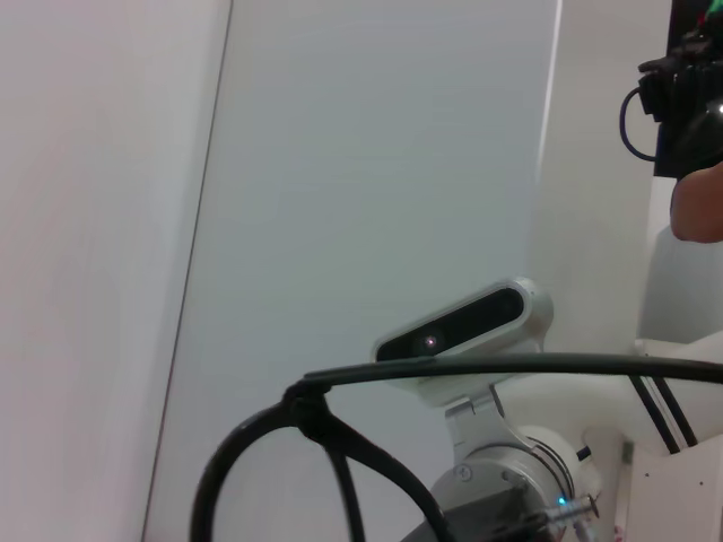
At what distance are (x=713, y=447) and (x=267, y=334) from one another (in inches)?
53.29

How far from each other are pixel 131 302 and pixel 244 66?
12.48 inches

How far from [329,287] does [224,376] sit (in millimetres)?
163

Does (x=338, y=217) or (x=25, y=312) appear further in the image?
(x=338, y=217)

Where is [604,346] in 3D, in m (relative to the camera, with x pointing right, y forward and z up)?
(0.676, 1.866, -0.195)

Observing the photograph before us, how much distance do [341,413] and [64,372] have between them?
300mm

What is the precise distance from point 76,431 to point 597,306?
1.511m

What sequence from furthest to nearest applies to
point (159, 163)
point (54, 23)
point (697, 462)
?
point (697, 462) > point (159, 163) > point (54, 23)

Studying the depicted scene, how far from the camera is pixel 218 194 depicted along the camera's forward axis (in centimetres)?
82.2

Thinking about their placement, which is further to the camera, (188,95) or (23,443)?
(188,95)

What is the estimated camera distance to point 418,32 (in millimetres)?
788

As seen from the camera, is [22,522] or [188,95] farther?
[188,95]

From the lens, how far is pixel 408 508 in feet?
2.472

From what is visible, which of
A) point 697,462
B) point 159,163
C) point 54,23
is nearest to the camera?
point 54,23

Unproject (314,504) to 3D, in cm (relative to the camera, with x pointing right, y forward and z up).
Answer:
(-4.4, 77.3, -25.8)

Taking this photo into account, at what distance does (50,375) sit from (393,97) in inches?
18.19

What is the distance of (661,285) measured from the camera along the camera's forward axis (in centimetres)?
274.2

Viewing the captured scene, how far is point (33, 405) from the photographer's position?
0.574 meters

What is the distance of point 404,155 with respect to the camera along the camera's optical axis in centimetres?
77.8

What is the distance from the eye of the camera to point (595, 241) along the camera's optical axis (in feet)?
6.025

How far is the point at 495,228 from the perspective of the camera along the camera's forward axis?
75.4 centimetres

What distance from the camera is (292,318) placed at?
31.25 inches

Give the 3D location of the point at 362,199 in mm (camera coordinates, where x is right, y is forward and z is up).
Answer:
(9, 785, 86)
